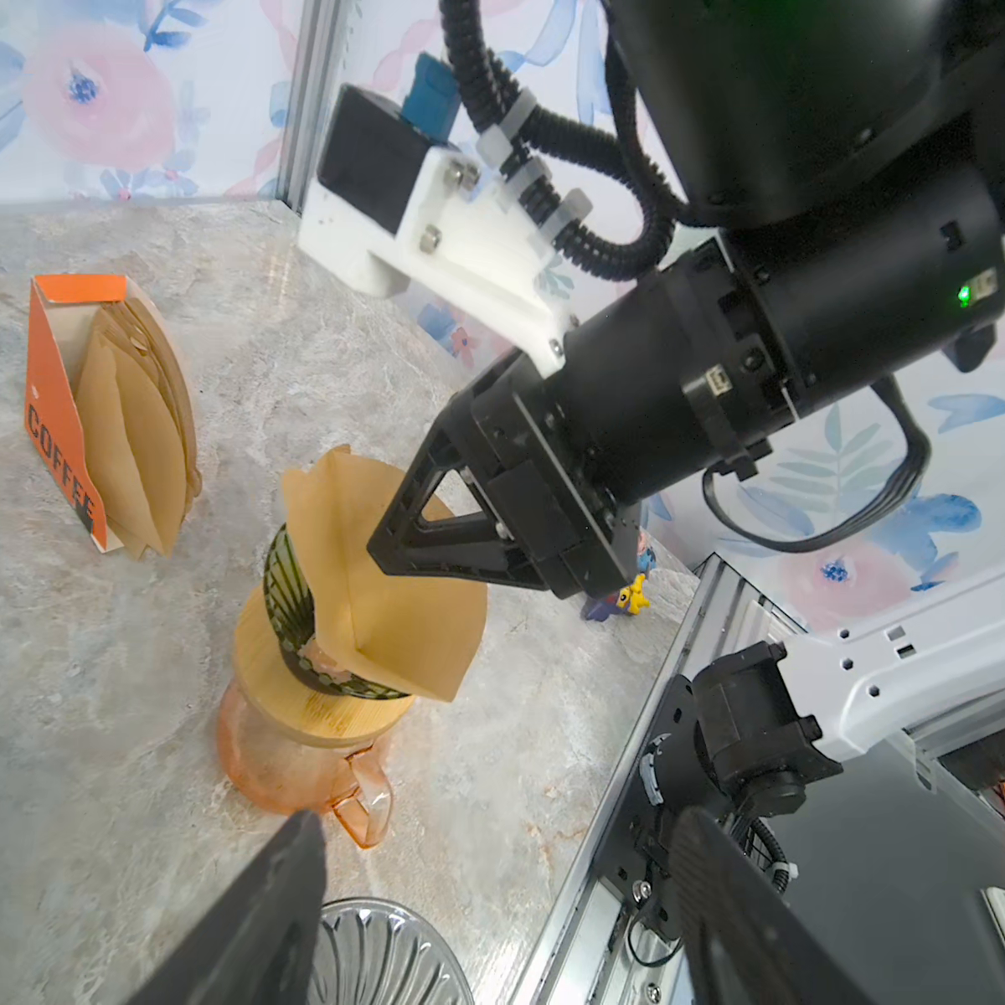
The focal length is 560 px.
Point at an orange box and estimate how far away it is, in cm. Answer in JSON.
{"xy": [69, 298], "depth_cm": 34.4}
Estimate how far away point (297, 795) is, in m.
0.32
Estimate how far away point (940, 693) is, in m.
0.31
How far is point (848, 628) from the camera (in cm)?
34.8
